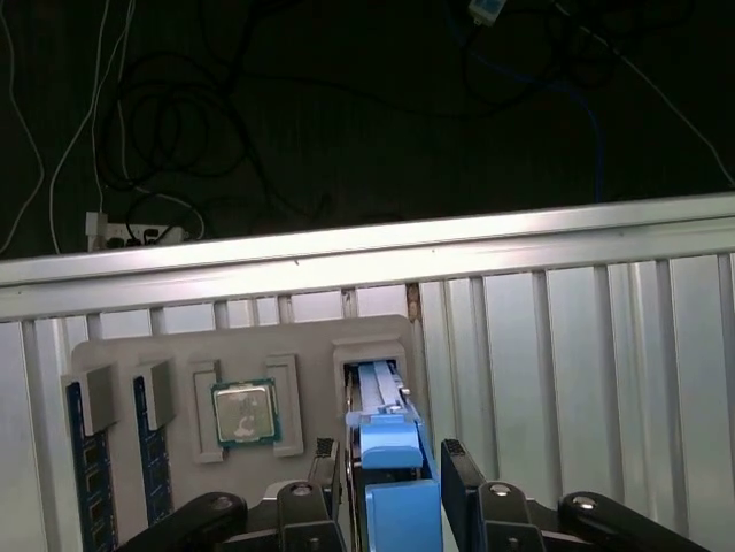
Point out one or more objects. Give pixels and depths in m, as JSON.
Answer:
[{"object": "flat disk", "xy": [395, 511], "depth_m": 0.121}, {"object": "square silver processor chip", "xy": [242, 415], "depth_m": 0.263}]

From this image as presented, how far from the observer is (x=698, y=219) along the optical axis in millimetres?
284

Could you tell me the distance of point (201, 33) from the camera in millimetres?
1090

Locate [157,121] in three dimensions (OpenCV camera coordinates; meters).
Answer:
(-0.512, -0.392, 1.101)

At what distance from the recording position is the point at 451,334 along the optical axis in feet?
0.937

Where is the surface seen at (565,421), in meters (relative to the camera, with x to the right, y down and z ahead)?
(0.126, 0.089, 0.288)

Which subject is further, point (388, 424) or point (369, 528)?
point (388, 424)

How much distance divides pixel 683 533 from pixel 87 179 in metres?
1.277

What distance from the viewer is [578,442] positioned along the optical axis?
28.8cm

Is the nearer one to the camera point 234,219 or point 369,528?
point 369,528

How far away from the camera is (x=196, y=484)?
0.276 metres

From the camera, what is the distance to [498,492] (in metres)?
0.106

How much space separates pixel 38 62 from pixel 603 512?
1443mm

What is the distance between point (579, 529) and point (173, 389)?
235 mm

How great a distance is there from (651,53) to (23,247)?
5.329ft

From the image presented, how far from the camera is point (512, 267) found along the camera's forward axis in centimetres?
28.4

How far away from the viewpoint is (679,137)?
3.684 ft

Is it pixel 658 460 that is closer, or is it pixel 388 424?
pixel 388 424
